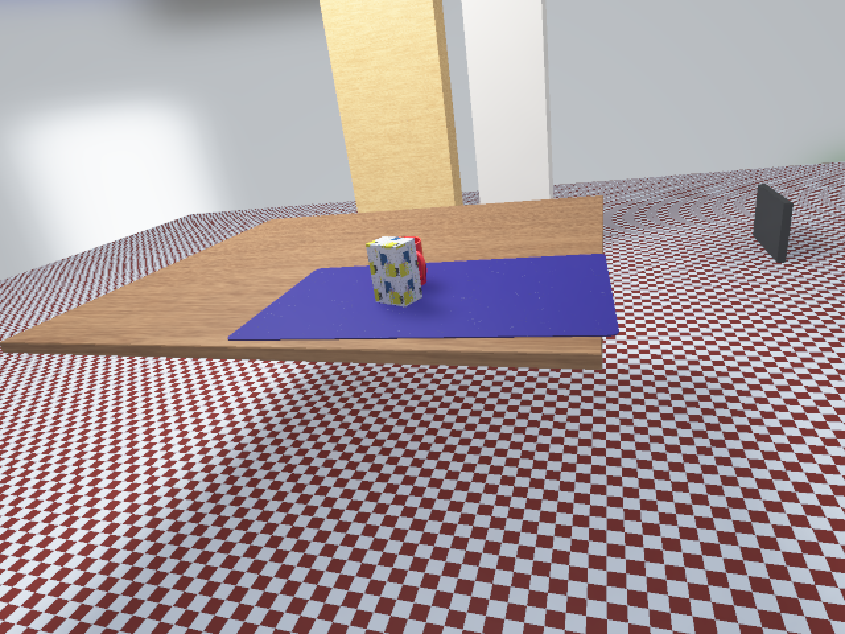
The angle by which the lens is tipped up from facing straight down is 68°.
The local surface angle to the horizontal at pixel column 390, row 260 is 90°.
